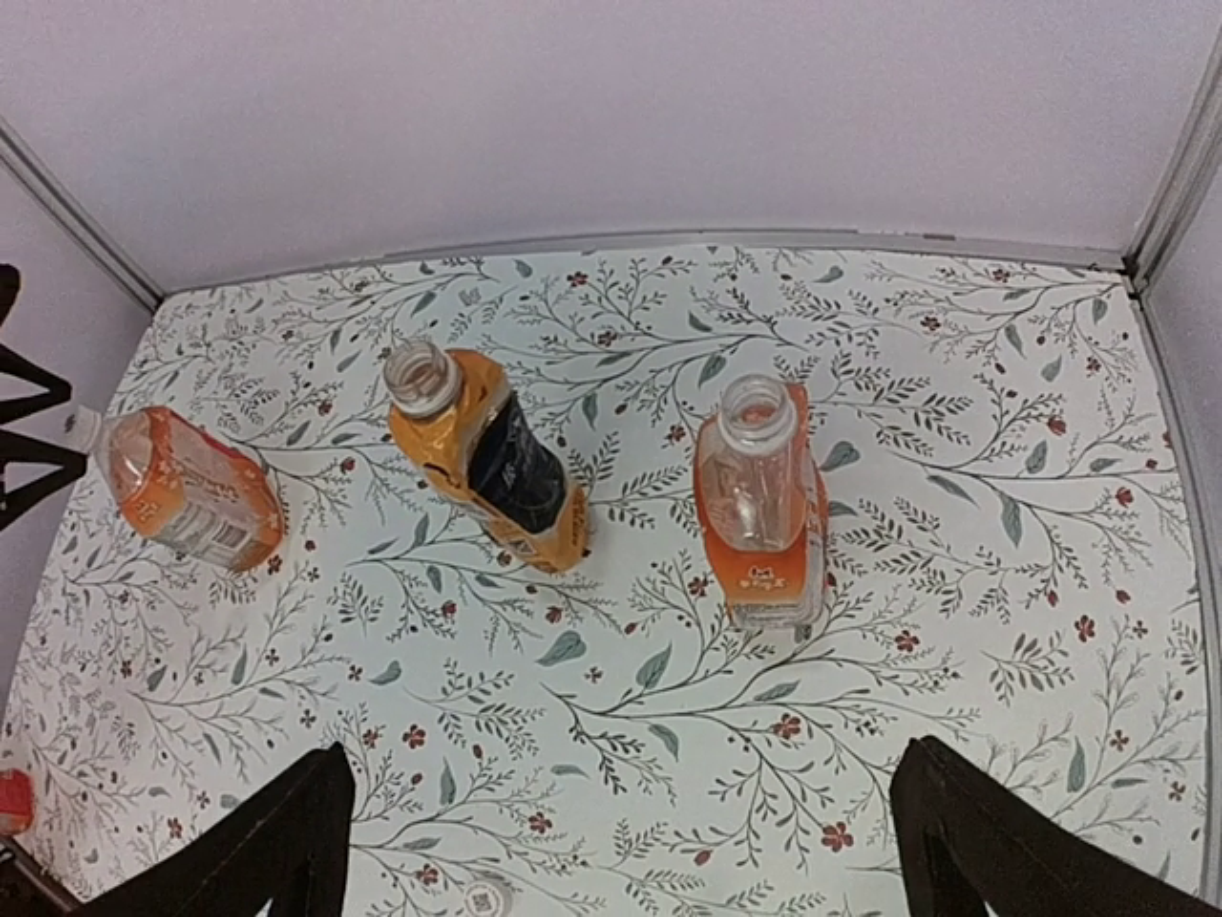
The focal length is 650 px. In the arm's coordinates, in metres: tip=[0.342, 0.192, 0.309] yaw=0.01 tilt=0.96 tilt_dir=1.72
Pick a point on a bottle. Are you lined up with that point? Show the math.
Bottle: pixel (461, 428)
Going straight down, the gripper lands at: (724, 779)
Gap right in the picture: about -0.090 m
Gap up in the picture: about 0.144 m
Picture right, in the arm's axes = (cos(yaw), sin(yaw)) = (cos(0.01), sin(0.01)) = (1.000, 0.010)
Picture up, in the arm's axes = (-sin(yaw), cos(yaw)) = (-0.010, 1.000)
Move = gap right * picture right + gap up * picture up = -0.090 * (1.000, 0.010) + 0.144 * (-0.010, 1.000) = (-0.091, 0.143) m
Target = tip + move = (0.342, 0.192) + (-0.091, 0.143) = (0.251, 0.335) m
Length of the move = sqrt((-0.091)^2 + 0.143^2) = 0.169 m
Lined up (within 0.02 m)? 0.169 >= 0.02, so no
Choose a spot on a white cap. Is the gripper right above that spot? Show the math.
White cap: pixel (485, 893)
Going straight down, the gripper lands at: (724, 779)
Gap right in the picture: about -0.151 m
Gap up in the picture: about -0.074 m
Picture right, in the arm's axes = (cos(yaw), sin(yaw)) = (cos(0.01), sin(0.01)) = (1.000, 0.010)
Picture up, in the arm's axes = (-sin(yaw), cos(yaw)) = (-0.010, 1.000)
Move = gap right * picture right + gap up * picture up = -0.151 * (1.000, 0.010) + (-0.074) * (-0.010, 1.000) = (-0.150, -0.076) m
Target = tip + move = (0.342, 0.192) + (-0.150, -0.076) = (0.192, 0.116) m
Length of the move = sqrt((-0.150)^2 + (-0.076)^2) = 0.168 m
Lined up (within 0.02 m)? 0.168 >= 0.02, so no
